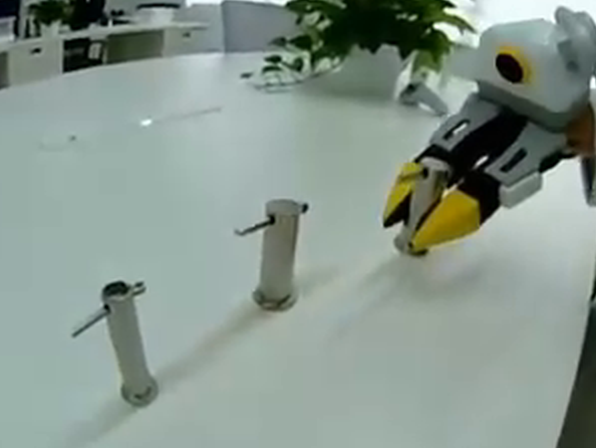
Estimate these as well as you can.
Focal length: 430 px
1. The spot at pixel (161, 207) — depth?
It's roughly 13.9 inches from the lens.
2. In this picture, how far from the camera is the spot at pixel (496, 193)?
9.8 inches.
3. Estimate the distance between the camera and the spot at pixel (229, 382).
8.0 inches.
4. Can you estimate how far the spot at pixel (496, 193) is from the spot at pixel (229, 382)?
It's about 7.7 inches.
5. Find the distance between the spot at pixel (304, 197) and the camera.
15.7 inches or so.
